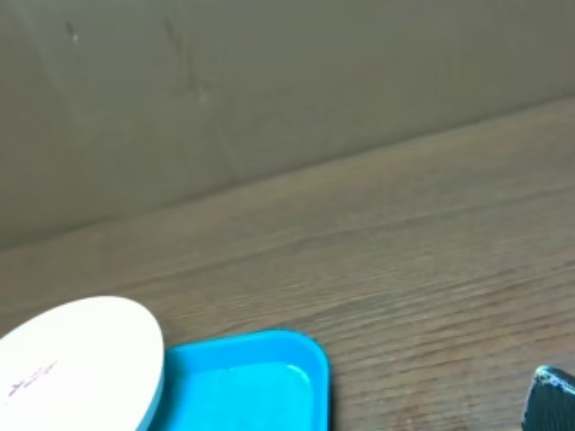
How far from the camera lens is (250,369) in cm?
37.9

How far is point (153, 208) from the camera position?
68.0 centimetres

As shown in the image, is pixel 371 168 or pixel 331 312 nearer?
pixel 331 312

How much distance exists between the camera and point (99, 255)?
0.617 meters

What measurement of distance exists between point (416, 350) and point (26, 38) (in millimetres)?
501

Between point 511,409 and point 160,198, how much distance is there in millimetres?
478

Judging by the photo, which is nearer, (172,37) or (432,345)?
(432,345)

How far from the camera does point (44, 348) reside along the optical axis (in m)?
0.432

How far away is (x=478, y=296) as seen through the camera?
375 mm

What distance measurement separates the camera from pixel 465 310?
14.47 inches

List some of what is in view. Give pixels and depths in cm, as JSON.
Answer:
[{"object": "white plate", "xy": [70, 390], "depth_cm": 40.1}, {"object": "cardboard wall", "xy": [226, 38], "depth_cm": 56.4}, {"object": "tray", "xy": [258, 402], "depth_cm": 35.2}]

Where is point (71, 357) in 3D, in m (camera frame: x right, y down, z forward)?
(-0.164, 0.108, 0.422)

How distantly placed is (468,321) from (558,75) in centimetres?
32.7

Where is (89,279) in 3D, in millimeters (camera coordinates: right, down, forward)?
(-206, 66, 575)

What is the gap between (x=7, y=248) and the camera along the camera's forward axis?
0.727 metres

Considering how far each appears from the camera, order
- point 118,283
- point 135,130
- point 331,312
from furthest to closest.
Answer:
point 135,130
point 118,283
point 331,312

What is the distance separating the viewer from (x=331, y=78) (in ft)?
1.904

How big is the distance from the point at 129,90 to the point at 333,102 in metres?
0.222
